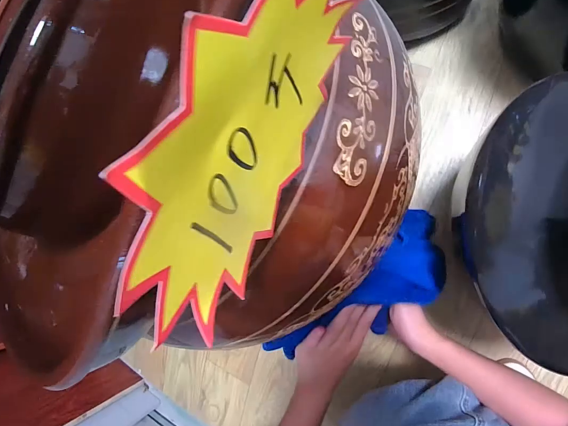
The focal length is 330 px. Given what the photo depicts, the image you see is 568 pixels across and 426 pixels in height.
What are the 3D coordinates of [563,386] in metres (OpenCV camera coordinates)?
(0.487, 0.324, 0.372)

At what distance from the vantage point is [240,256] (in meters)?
0.147

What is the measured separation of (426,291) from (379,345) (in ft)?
0.831

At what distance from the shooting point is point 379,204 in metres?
0.225

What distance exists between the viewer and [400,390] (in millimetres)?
284

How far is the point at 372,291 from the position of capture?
31.4 cm

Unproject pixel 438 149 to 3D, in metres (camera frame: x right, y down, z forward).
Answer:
(0.252, -0.111, 0.498)

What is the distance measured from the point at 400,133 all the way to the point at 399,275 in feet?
0.513

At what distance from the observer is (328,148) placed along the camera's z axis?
18.7 cm

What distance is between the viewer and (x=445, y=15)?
1.451 feet

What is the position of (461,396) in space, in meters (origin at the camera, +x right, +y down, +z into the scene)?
(0.180, 0.201, 0.276)

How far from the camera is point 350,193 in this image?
0.674ft

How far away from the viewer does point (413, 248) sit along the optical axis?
324 mm

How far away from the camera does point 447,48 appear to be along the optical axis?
49.2 cm
